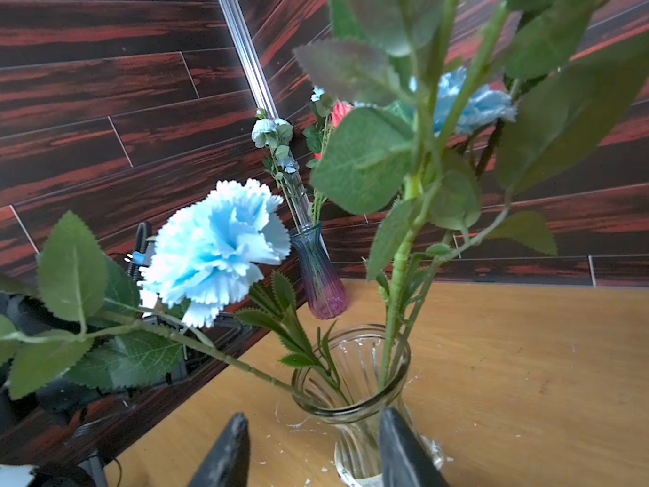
Order the point at (527, 155) and the point at (526, 382) by distance to the camera: which is closest?
[A] the point at (527, 155)
[B] the point at (526, 382)
A
What's the 3D distance the point at (527, 155) to the point at (193, 84)?
[A] 0.592 m
[B] 0.881 m
B
What's the 3D distance the point at (185, 33) to the point at (304, 22)?
[A] 0.323 m
[B] 0.148 m
[C] 0.708 m
A
The point at (163, 154) and the point at (249, 252): which one is nearer to the camera?
[A] the point at (249, 252)
[B] the point at (163, 154)
A
Tell me the distance from the camera to the point at (185, 33).
[A] 0.817 m
[B] 0.489 m
A
